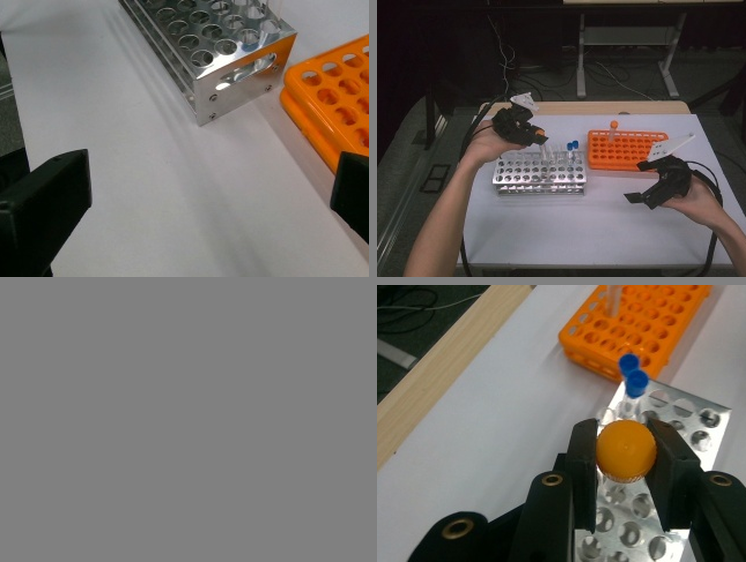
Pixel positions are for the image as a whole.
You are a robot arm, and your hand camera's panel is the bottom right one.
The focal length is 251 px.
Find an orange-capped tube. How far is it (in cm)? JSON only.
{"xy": [626, 450], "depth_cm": 8.3}
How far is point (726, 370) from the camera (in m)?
0.321
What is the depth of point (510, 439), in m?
0.302
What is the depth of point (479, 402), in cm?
32.5
